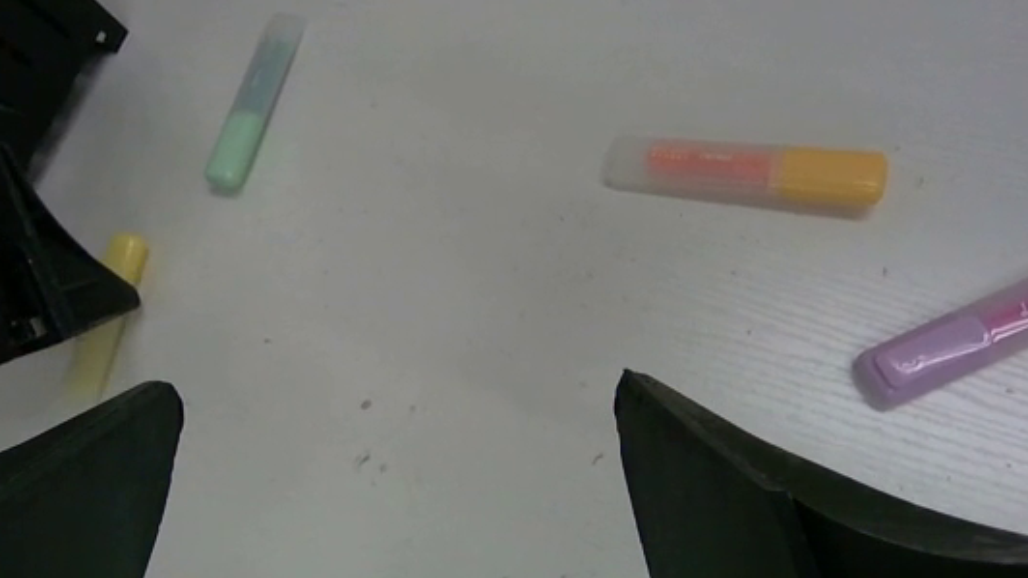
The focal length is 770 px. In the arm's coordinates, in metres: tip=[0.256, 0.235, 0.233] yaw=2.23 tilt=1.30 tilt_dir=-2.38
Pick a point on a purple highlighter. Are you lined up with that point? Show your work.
Purple highlighter: at (951, 348)
Spot straight below the gripper: (573, 518)
Error right in the picture ≈ 0.153 m
Error up in the picture ≈ 0.054 m
Picture right, in the arm's axes = (cos(yaw), sin(yaw)) = (cos(2.23), sin(2.23)) = (-0.612, 0.790)
Picture up, in the arm's axes = (-sin(yaw), cos(yaw)) = (-0.790, -0.612)
Move = error right * picture right + error up * picture up = 0.153 * (-0.612, 0.790) + 0.054 * (-0.790, -0.612) = (-0.136, 0.088) m
Target = tip + move = (0.256, 0.235) + (-0.136, 0.088) = (0.120, 0.323) m
Distance to move = sqrt((-0.136)^2 + 0.088^2) = 0.162 m
Lined up (within 0.02 m)? 0.162 >= 0.02, so no
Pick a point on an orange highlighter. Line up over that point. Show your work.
Orange highlighter: at (748, 174)
Spot straight below the gripper: (573, 518)
Error right in the picture ≈ 0.093 m
Error up in the picture ≈ 0.142 m
Picture right, in the arm's axes = (cos(yaw), sin(yaw)) = (cos(2.23), sin(2.23)) = (-0.612, 0.790)
Picture up, in the arm's axes = (-sin(yaw), cos(yaw)) = (-0.790, -0.612)
Move = error right * picture right + error up * picture up = 0.093 * (-0.612, 0.790) + 0.142 * (-0.790, -0.612) = (-0.169, -0.013) m
Target = tip + move = (0.256, 0.235) + (-0.169, -0.013) = (0.087, 0.222) m
Distance to move = sqrt((-0.169)^2 + (-0.013)^2) = 0.169 m
Lined up to begin with (within 0.02 m)? 0.169 >= 0.02, so no
